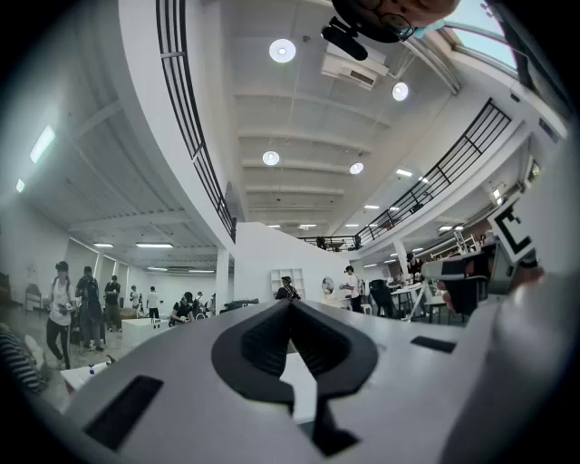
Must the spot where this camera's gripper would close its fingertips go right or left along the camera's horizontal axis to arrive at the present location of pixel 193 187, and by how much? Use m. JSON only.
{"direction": "left", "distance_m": 1.454}

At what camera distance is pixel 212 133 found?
285.6 centimetres

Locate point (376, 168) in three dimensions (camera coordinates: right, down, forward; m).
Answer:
(4.237, -3.072, 5.676)

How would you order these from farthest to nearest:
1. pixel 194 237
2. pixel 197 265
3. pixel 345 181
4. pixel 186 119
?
pixel 345 181 → pixel 197 265 → pixel 194 237 → pixel 186 119

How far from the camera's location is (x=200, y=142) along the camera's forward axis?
6.742 ft

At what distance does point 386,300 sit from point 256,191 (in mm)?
7051

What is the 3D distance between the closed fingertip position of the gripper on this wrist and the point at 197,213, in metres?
2.373

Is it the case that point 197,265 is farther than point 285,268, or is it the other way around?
point 197,265

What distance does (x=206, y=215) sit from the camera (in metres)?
2.260

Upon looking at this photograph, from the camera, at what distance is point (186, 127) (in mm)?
1490

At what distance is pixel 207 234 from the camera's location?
260.6 centimetres

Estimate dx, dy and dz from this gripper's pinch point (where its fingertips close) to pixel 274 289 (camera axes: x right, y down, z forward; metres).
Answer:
(-0.474, 1.738, 3.882)

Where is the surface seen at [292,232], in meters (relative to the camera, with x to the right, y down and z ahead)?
(0.224, 0.104, 10.626)

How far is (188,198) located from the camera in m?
1.625

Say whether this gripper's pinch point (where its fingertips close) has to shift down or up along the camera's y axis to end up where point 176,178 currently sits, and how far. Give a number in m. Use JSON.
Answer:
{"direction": "up", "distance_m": 0.678}

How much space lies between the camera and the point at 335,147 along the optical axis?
5.453 metres

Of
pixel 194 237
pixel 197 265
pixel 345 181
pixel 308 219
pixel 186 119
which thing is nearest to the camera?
pixel 186 119

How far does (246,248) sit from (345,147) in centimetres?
610.0

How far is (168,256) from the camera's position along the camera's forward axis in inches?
172.38

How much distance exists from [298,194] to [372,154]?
4.510m

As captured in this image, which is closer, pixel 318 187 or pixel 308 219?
pixel 318 187

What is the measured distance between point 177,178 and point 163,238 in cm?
293.1

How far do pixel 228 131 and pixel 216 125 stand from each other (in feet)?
1.965

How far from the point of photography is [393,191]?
22.962ft

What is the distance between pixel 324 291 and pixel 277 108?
6480mm

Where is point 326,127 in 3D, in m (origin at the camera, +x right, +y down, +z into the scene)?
(1.463, -4.080, 4.531)
